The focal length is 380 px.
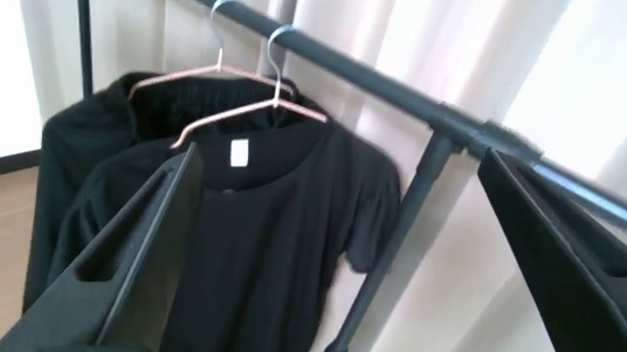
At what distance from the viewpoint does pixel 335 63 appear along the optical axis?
390mm

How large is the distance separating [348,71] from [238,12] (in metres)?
0.18

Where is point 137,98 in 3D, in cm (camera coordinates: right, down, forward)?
(-23.8, -10.4, 51.1)

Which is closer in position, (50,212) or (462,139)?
(462,139)

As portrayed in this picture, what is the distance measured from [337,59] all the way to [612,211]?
272 millimetres

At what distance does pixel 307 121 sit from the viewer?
1.900 feet

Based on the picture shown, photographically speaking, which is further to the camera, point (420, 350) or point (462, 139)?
point (420, 350)

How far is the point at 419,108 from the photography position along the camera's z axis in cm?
34.4

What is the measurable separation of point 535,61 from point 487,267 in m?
0.30

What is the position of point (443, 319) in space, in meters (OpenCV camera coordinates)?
(0.229, 0.252, 0.656)

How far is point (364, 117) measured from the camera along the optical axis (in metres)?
0.63

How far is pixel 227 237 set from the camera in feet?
1.80

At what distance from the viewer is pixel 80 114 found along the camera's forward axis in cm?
46.6

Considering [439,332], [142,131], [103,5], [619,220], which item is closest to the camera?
[619,220]

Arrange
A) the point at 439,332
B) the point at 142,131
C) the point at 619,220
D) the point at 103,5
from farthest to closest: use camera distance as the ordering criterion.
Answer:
the point at 103,5 > the point at 439,332 > the point at 142,131 > the point at 619,220

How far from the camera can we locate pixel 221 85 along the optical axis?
54.7 centimetres

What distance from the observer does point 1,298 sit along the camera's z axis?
1.17 metres

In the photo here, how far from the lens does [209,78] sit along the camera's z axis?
1.778ft

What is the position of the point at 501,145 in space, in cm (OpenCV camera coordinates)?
(15.2, -2.5, 30.5)

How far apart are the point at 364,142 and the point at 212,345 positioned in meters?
0.43

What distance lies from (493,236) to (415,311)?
21.2 centimetres

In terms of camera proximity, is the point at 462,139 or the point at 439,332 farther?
the point at 439,332

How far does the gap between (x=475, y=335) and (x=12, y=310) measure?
1.32 metres
